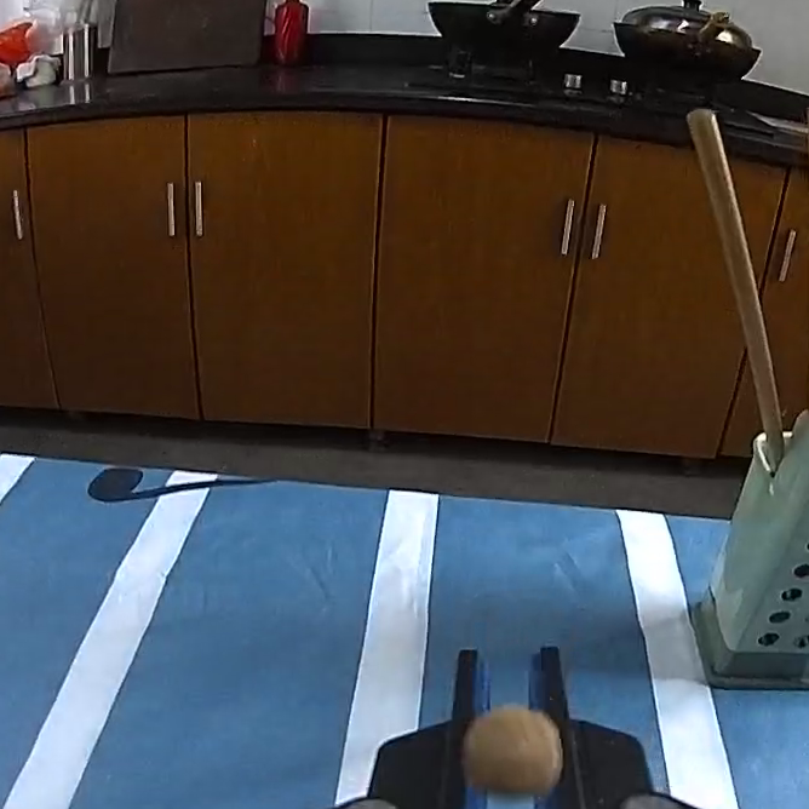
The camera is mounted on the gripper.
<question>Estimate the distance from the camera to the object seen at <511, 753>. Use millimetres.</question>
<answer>90</answer>
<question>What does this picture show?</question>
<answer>A gripper is over a blue and white striped surface in a kitchen, with a green utensil holder on the right and wooden cabinets under a dark counter with pans in the background.</answer>
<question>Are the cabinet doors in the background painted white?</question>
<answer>No, the cabinet doors are brown.</answer>
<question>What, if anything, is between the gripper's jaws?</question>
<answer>A light brown object with a rounded end, which looks wooden, is between the jaws.</answer>
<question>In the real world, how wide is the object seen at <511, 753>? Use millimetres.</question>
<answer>13</answer>
